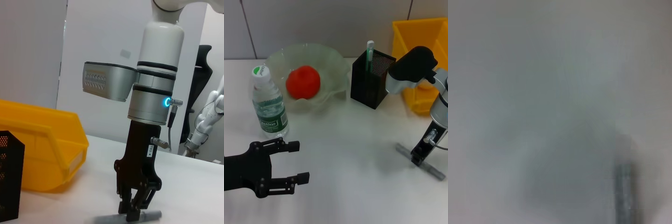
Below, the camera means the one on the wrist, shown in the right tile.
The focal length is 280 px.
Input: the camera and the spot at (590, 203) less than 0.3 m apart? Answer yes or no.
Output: yes
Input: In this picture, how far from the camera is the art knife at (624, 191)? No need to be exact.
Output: around 0.19 m
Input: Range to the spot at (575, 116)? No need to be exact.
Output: around 0.20 m
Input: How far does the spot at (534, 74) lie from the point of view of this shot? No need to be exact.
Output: around 0.20 m
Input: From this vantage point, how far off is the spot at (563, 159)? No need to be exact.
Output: around 0.19 m
